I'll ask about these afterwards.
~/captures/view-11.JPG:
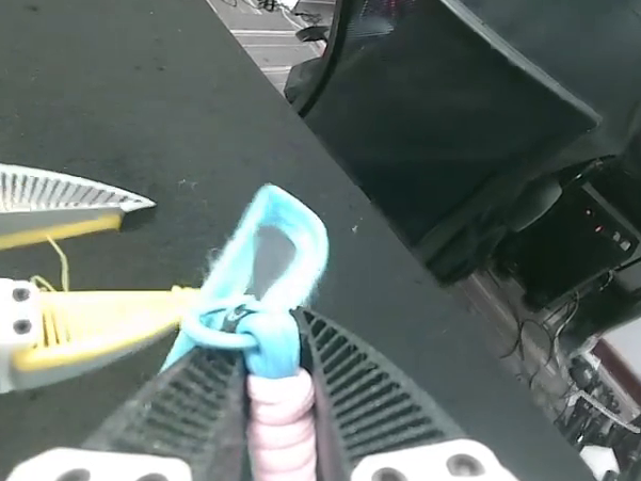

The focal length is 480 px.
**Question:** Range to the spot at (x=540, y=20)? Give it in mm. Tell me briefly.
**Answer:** The spot at (x=540, y=20) sits about 594mm away.

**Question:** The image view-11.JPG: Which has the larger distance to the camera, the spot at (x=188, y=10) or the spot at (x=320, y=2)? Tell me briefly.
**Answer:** The spot at (x=320, y=2) is the farther one.

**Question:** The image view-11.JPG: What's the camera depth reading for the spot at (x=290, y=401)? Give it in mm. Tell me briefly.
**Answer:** Depth: 106mm.

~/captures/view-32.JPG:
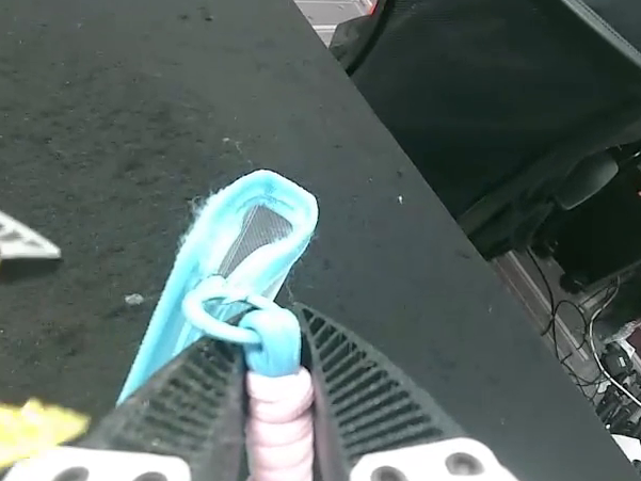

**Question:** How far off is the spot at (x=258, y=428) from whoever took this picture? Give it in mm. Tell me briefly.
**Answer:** The depth is 107mm.

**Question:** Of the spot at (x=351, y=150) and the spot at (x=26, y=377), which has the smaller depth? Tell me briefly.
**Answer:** The spot at (x=26, y=377).

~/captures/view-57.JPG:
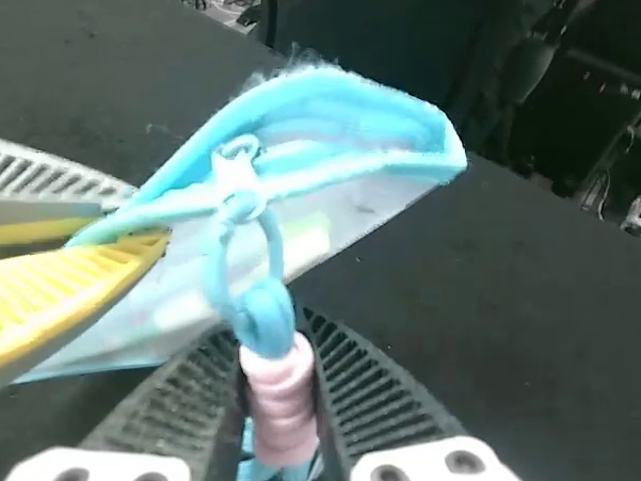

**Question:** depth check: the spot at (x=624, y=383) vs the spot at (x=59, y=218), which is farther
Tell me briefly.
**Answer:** My answer is the spot at (x=624, y=383).

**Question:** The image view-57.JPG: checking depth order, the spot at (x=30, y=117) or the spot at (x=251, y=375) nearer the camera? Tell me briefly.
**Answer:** The spot at (x=251, y=375) is closer.

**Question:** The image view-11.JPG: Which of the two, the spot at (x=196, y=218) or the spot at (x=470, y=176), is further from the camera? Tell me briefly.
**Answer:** The spot at (x=470, y=176), it's more distant.

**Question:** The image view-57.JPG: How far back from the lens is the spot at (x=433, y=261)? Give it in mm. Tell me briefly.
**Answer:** Approximately 355mm.

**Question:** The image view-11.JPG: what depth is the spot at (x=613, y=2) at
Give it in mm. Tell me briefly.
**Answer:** Estimated at 557mm.

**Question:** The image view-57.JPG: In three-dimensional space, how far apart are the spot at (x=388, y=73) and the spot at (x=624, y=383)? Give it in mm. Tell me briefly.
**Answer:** About 501mm, straight-line.

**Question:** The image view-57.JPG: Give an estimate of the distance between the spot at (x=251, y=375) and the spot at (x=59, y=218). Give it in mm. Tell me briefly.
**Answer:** The distance is about 88mm.

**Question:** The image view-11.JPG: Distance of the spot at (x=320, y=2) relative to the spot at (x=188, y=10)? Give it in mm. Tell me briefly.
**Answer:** Roughly 1868mm in a straight line.

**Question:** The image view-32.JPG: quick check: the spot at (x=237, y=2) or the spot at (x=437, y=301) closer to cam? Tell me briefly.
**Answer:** I'd say the spot at (x=437, y=301).

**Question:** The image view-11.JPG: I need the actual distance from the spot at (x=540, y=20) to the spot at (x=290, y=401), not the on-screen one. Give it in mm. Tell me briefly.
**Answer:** Best guess: 637mm.

